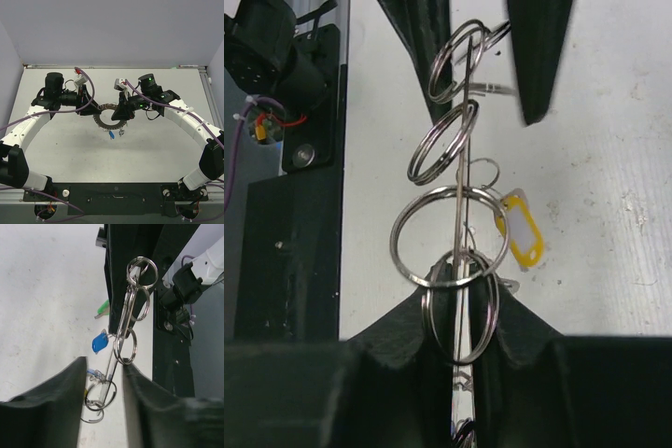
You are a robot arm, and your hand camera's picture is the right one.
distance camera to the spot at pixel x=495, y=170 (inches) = 15.6
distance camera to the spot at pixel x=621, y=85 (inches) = 14.7
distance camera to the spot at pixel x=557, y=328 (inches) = 13.3
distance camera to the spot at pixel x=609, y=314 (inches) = 12.8
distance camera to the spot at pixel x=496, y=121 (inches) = 16.2
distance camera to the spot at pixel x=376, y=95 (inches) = 18.9
